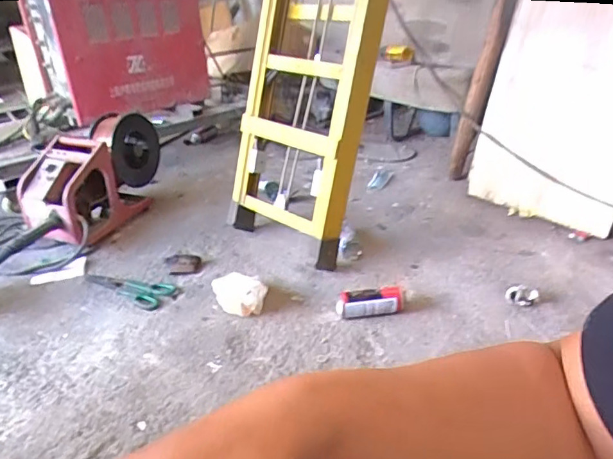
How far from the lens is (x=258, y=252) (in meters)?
1.61

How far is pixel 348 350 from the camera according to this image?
1159mm

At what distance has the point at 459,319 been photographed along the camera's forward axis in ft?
4.06

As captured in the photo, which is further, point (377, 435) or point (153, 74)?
point (153, 74)

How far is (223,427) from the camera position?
20.2 cm

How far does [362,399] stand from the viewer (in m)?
0.23

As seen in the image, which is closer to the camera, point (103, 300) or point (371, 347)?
point (371, 347)

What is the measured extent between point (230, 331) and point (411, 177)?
3.737ft

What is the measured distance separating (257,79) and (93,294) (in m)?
0.79

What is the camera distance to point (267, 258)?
160.6 cm

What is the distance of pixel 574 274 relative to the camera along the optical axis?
1411mm

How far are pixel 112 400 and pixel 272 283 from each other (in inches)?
20.40

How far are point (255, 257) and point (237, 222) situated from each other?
0.15 m

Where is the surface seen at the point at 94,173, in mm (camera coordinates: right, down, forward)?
(-689, -183, 1632)

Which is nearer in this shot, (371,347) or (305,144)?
(371,347)

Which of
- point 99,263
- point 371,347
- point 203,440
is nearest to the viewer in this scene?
point 203,440

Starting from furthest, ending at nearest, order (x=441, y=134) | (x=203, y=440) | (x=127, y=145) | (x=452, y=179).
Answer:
(x=441, y=134)
(x=452, y=179)
(x=127, y=145)
(x=203, y=440)

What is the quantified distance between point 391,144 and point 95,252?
54.27 inches

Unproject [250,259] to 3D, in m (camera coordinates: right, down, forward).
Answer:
(-0.179, 0.098, 1.608)

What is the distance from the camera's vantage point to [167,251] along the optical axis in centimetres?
161.8

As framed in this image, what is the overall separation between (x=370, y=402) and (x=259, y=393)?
52 mm

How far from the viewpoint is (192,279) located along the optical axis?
4.824 ft

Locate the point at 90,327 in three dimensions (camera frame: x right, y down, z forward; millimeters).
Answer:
(-554, 253, 1289)
